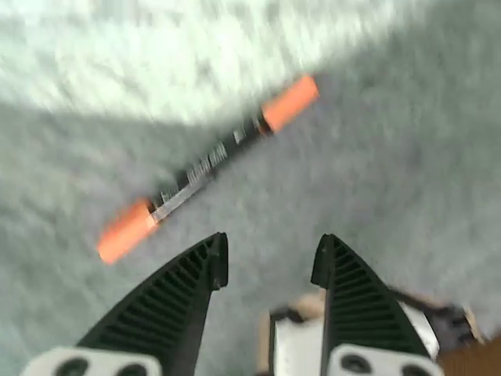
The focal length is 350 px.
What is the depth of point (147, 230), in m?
0.184
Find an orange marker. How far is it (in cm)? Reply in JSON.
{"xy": [207, 168], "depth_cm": 18.2}
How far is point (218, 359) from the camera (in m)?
0.250
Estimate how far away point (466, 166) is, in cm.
18.4
